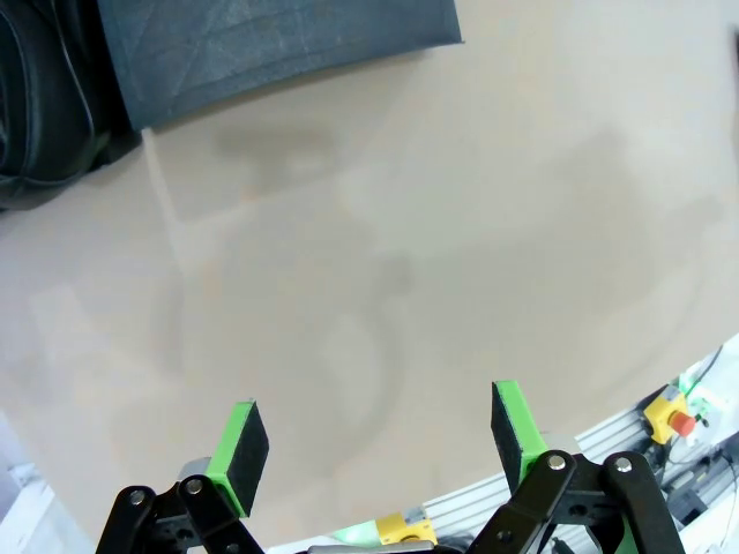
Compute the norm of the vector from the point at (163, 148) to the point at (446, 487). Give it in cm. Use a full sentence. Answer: distance from the point at (163, 148) to the point at (446, 487) is roughly 40.1 centimeters
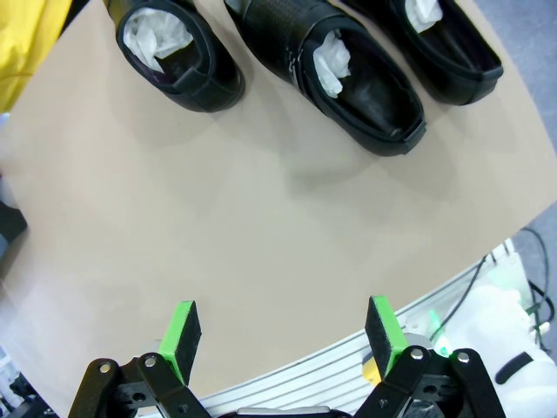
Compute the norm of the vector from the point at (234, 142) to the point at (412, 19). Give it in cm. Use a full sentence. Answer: distance from the point at (234, 142) to the point at (412, 19) is roughly 22.4 centimeters
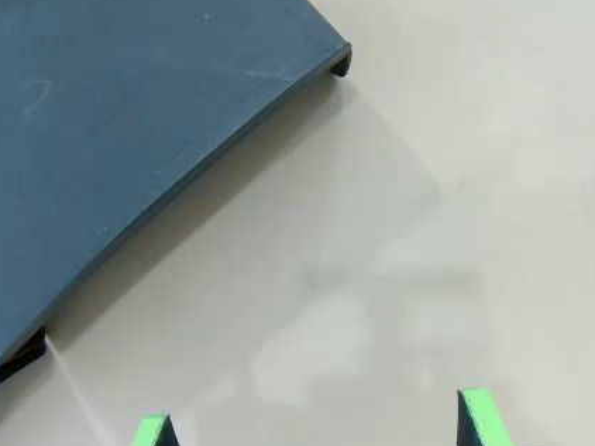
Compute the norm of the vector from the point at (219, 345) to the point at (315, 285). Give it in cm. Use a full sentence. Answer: distance from the point at (219, 345) to the point at (315, 285) is roughly 5.7 centimeters
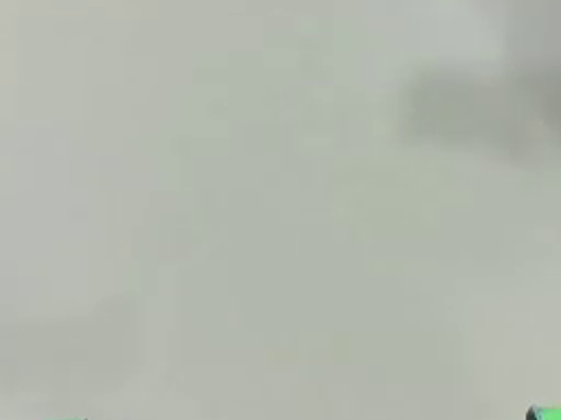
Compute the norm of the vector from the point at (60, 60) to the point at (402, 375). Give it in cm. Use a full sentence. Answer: distance from the point at (60, 60) to the point at (402, 375) is roughly 22.9 centimeters
